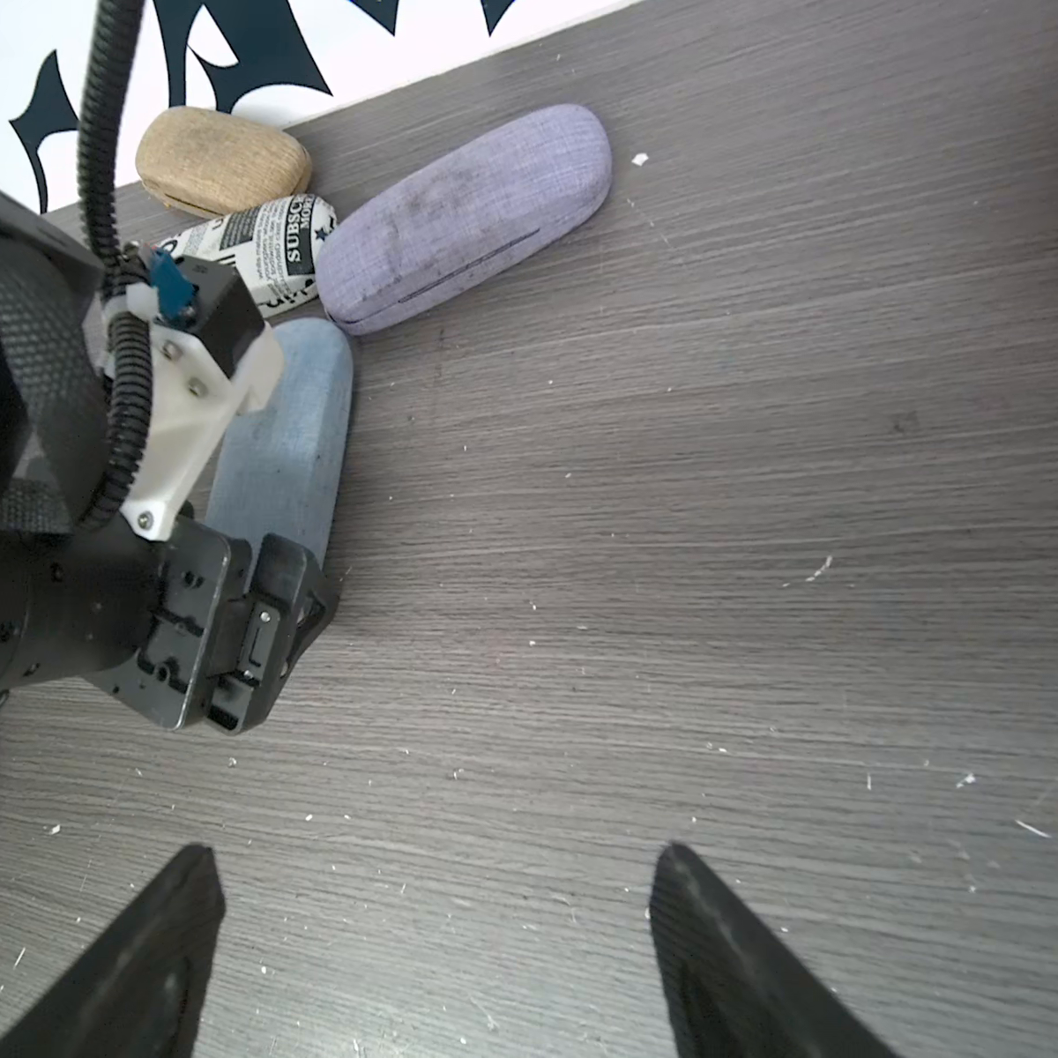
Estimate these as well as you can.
[request] teleop here, will the lilac case fit between the pads at 3 inches open? (Y/N)
[reply] Y
[request] The lilac case — depth, in inches? Roughly is fine. Number only.
[reply] 11
[request] How far does the lilac case extend at its longest, in inches? Roughly is fine. Number only.
[reply] 6
